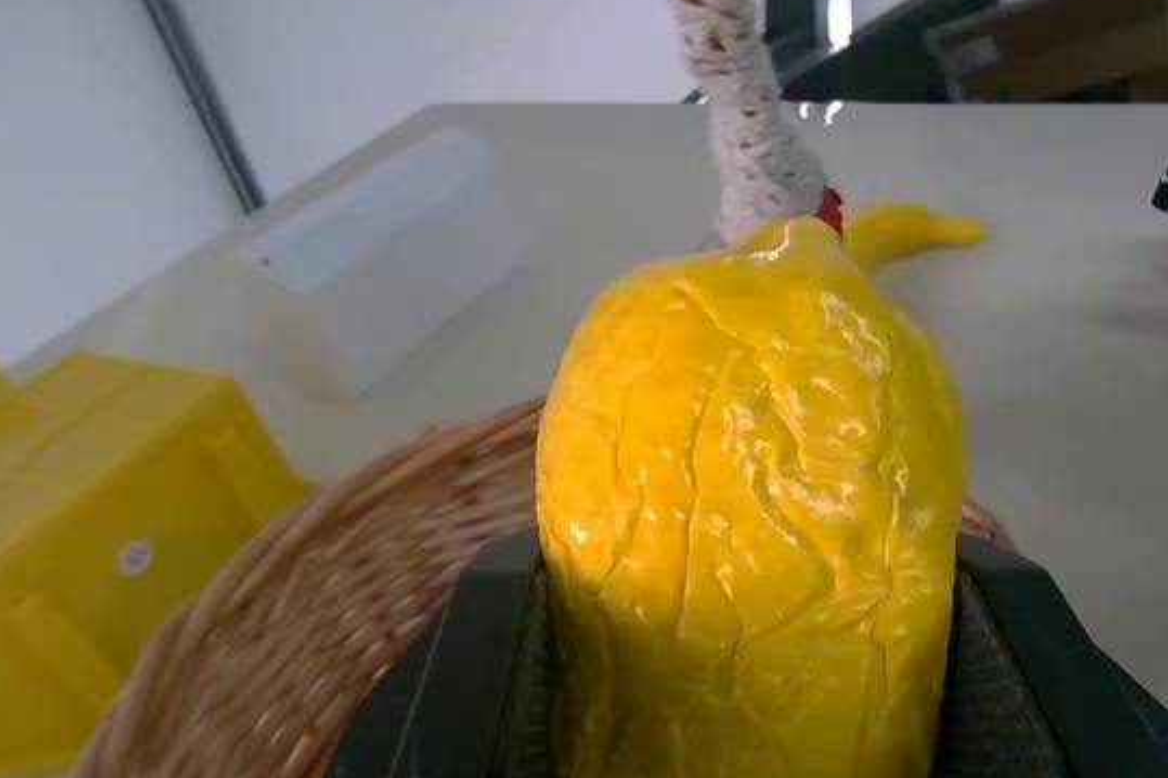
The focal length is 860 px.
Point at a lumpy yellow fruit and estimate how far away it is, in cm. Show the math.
Position in the image: (748, 480)
Opposite edges: (550, 565), (950, 592)
Apparent span = sqrt((950 - 550)^2 + (592 - 565)^2) = 401 px
Actual span: about 3.7 cm
Depth = focal length * actual span / apparent span = 860 * 3.7 / 401 = 7.9 cm
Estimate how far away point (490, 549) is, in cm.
8.6
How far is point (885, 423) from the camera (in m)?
0.08
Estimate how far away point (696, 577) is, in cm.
7.5
